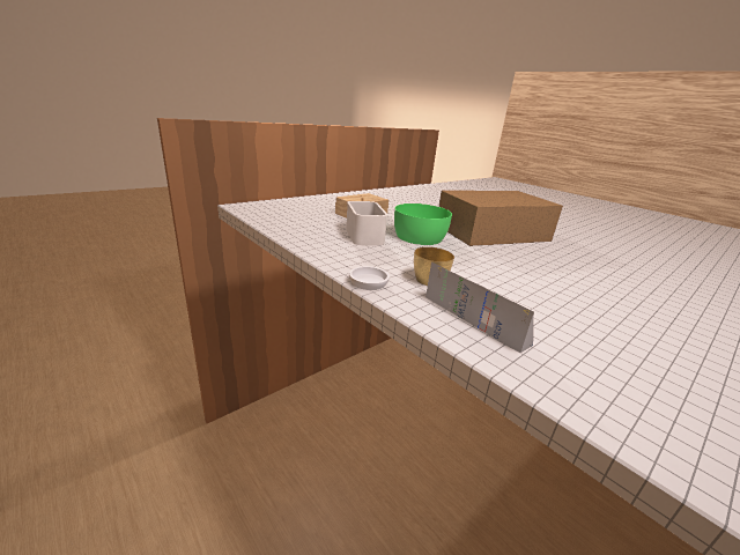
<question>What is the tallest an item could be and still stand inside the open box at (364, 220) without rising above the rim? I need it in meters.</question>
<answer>0.047 m</answer>
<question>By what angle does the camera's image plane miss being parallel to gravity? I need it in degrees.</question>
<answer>25°</answer>
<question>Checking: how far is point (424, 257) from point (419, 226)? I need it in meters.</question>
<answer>0.112 m</answer>
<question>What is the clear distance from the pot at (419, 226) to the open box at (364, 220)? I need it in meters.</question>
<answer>0.024 m</answer>
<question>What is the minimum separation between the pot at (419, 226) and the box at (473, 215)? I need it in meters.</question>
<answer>0.020 m</answer>
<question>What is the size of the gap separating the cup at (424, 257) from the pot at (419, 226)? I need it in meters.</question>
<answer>0.107 m</answer>
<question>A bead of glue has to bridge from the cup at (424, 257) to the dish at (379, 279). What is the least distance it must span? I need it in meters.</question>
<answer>0.036 m</answer>
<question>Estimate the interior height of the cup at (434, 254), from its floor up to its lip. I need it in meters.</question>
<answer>0.037 m</answer>
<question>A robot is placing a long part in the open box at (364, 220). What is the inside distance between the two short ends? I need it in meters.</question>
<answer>0.087 m</answer>
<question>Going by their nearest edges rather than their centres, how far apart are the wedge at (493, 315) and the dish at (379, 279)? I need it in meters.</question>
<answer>0.051 m</answer>
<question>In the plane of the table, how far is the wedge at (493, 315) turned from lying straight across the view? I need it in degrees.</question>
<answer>52°</answer>
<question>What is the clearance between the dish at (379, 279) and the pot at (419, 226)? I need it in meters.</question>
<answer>0.148 m</answer>
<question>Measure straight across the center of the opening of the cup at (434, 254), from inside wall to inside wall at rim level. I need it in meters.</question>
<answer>0.051 m</answer>
